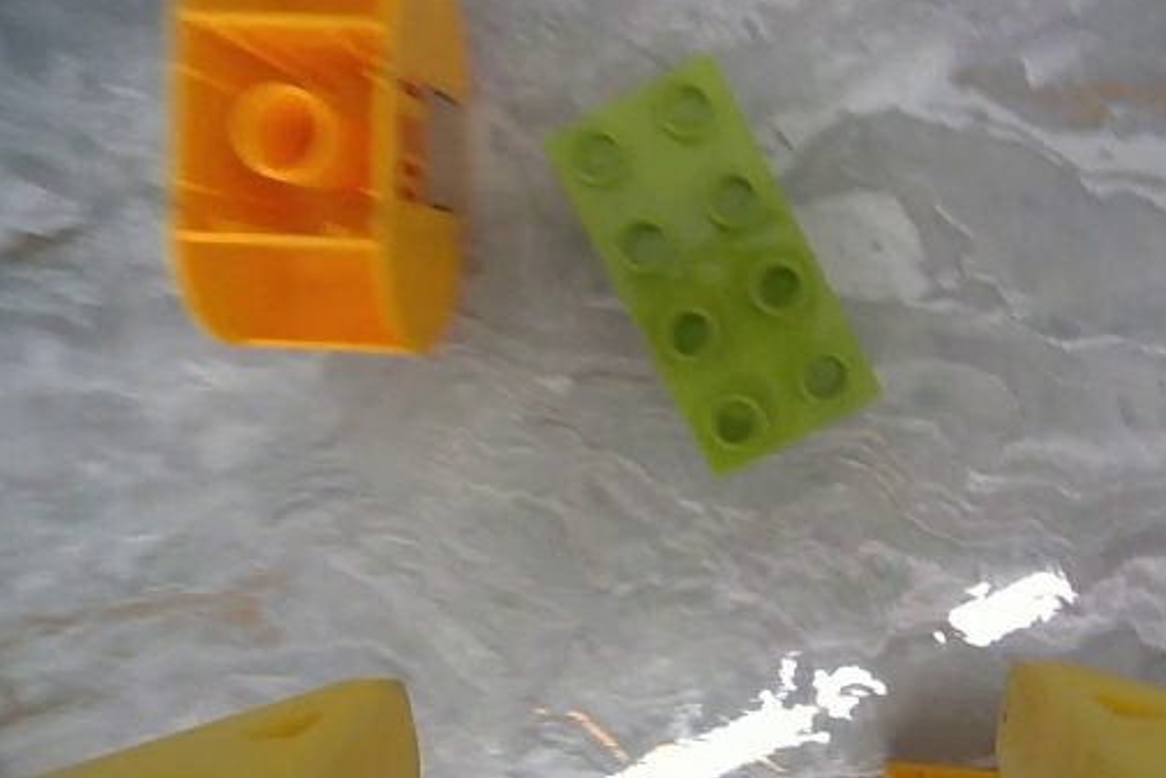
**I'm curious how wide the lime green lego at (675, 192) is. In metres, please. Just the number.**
0.030

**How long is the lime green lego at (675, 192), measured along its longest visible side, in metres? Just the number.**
0.062

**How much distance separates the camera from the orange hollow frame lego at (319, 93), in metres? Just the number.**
0.134

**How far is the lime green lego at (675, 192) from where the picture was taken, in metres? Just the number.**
0.146

